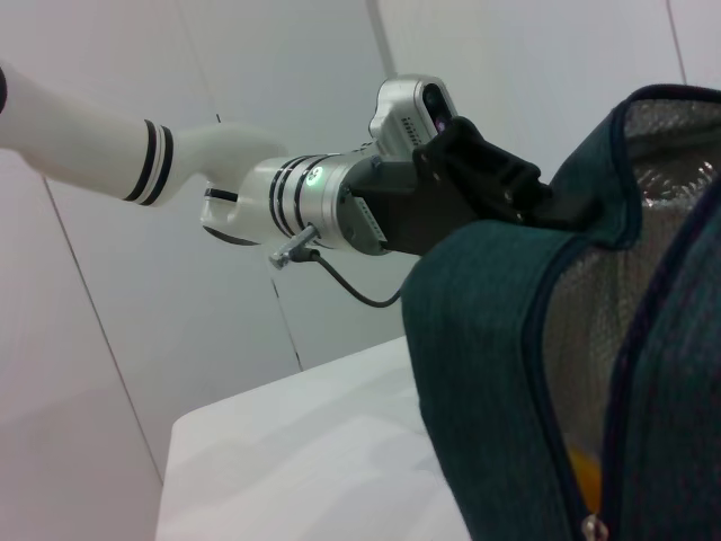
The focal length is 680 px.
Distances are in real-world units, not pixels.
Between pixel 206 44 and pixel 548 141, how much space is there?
0.738 metres

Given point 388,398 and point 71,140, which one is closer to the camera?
point 71,140

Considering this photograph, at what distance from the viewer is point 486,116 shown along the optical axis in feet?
3.436

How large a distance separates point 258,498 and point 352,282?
93.6 cm

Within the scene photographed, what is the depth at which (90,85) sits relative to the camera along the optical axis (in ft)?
4.287

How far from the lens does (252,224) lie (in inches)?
20.92

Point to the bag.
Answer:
[507,373]

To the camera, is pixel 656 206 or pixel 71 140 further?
pixel 71 140

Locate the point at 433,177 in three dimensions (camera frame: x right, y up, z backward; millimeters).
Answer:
(33, 48, -341)

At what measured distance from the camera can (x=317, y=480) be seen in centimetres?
52.5

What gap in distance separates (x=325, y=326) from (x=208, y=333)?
0.795 feet

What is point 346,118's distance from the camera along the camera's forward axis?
1385 millimetres

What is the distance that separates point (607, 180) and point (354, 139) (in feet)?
3.762

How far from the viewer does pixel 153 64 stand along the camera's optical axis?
51.83 inches

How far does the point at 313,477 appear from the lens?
532 millimetres

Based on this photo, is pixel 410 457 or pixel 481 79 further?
pixel 481 79

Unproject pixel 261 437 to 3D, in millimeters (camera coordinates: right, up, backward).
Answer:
(-97, -151, -627)

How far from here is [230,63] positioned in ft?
4.383
